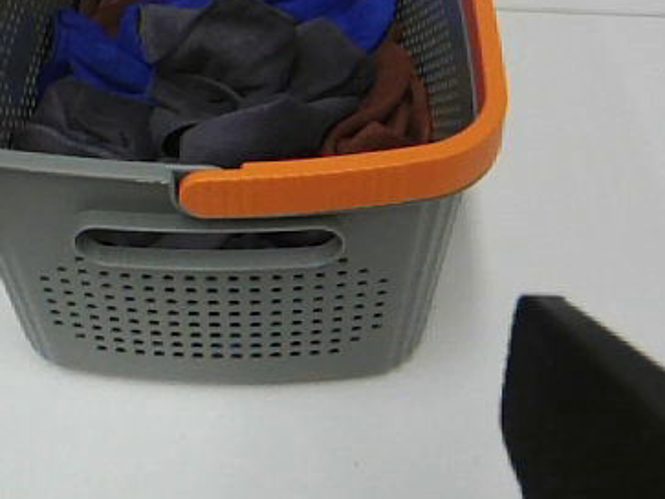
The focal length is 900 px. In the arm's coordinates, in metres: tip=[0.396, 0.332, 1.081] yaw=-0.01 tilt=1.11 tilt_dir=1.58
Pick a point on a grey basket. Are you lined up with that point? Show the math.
Grey basket: at (55, 237)
Going straight down, the gripper lands: below the picture
Gap right in the picture ≈ -0.083 m
Gap up in the picture ≈ 0.182 m
Picture right, in the arm's axes = (cos(yaw), sin(yaw)) = (cos(-0.01), sin(-0.01)) = (1.000, -0.010)
Picture up, in the arm's axes = (-sin(yaw), cos(yaw)) = (0.010, 1.000)
Move = gap right × picture right + gap up × picture up = -0.083 × (1.000, -0.010) + 0.182 × (0.010, 1.000) = (-0.081, 0.183) m
Goal = tip + move = (0.396, 0.332) + (-0.081, 0.183) = (0.315, 0.515) m
Distance to move = √((-0.081)² + 0.183²) = 0.200 m
Lined up (within 0.02 m)? 0.200 ≥ 0.02, so no
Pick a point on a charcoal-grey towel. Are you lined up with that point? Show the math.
Charcoal-grey towel: at (235, 74)
Going straight down, the gripper lands: below the picture
Gap right in the picture ≈ -0.001 m
Gap up in the picture ≈ 0.320 m
Picture right, in the arm's axes = (cos(yaw), sin(yaw)) = (cos(-0.01), sin(-0.01)) = (1.000, -0.010)
Picture up, in the arm's axes = (-sin(yaw), cos(yaw)) = (0.010, 1.000)
Move = gap right × picture right + gap up × picture up = -0.001 × (1.000, -0.010) + 0.320 × (0.010, 1.000) = (0.002, 0.320) m
Goal = tip + move = (0.396, 0.332) + (0.002, 0.320) = (0.398, 0.652) m
Distance to move = √(0.002² + 0.320²) = 0.320 m
Lined up (within 0.02 m)? 0.320 ≥ 0.02, so no
